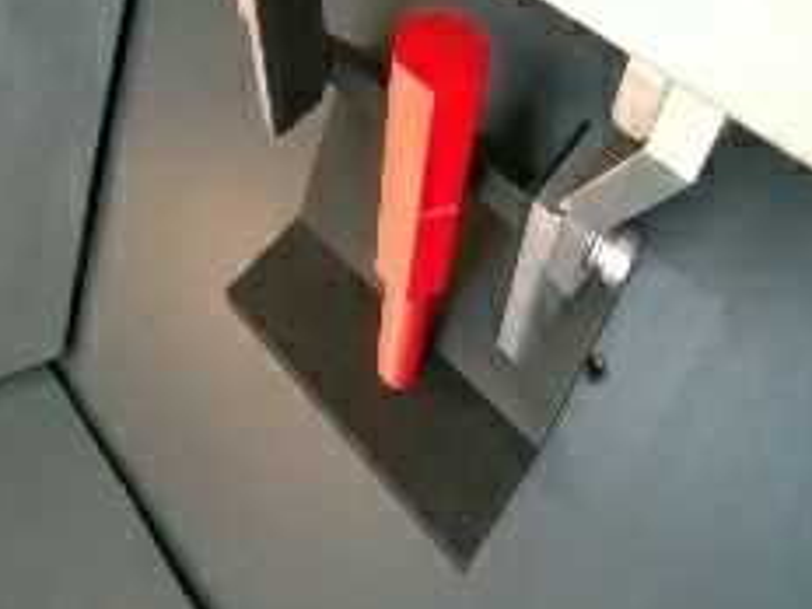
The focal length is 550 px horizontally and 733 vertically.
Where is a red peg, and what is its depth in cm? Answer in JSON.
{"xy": [442, 64], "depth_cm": 11.3}
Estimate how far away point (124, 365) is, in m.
0.328
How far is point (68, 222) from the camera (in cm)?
32.5
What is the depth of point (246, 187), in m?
0.258
